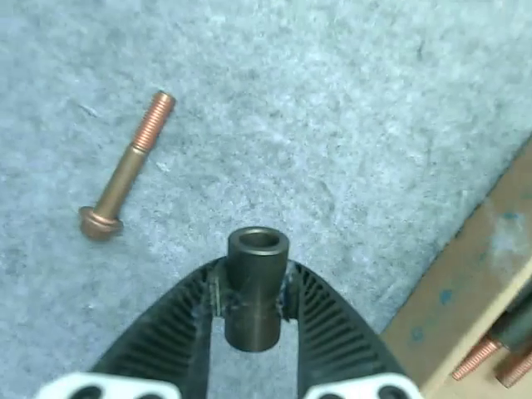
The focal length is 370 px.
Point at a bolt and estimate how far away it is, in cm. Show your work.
Location: (127, 166)
Edge pixels: (88, 237), (174, 105)
Size in pixels = √((174 − 88)² + (237 − 105)²) = 158 px
Real size ≈ 7.2 cm
Distance from the camera = focal length × real size ÷ size in pixels = 370 × 7.2 ÷ 158 = 16.9 cm
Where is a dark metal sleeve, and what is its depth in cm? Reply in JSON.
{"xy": [256, 291], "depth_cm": 11.3}
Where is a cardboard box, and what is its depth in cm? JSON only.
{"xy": [474, 308], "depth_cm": 15.1}
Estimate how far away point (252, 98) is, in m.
0.175
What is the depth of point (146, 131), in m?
0.170
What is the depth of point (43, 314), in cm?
19.5
